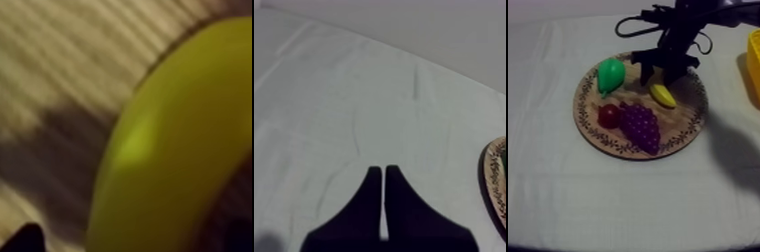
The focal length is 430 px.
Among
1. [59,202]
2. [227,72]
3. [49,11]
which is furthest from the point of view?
[59,202]

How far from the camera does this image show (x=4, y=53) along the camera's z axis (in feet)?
0.488

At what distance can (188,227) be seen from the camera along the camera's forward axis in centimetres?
11.0

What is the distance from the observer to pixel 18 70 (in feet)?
0.487

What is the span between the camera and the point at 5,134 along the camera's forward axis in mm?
158

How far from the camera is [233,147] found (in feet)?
0.336

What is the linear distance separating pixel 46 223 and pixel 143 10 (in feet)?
0.292

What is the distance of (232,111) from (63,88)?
65 millimetres

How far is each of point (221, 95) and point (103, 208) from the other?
0.134 feet

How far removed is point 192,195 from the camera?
10.6 centimetres

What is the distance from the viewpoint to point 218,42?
99 mm

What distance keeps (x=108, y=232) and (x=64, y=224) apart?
2.15 inches

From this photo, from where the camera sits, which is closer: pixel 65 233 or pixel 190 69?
pixel 190 69

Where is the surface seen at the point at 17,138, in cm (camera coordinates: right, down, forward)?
(-4.0, 0.4, 15.6)

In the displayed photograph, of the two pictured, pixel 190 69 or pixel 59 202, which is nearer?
pixel 190 69

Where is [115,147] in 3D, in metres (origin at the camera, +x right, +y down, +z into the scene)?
(-0.003, 0.005, 0.108)

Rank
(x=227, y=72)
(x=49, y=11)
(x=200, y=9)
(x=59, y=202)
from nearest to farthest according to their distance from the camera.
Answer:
(x=227, y=72), (x=200, y=9), (x=49, y=11), (x=59, y=202)

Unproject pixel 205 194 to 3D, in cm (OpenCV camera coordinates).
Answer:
(2.0, 1.7, 10.7)

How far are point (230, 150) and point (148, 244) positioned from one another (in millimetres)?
32

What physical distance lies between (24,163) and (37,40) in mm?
47

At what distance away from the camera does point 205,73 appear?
98 millimetres

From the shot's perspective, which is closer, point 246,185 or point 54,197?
point 246,185

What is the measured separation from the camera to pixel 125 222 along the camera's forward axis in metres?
0.107
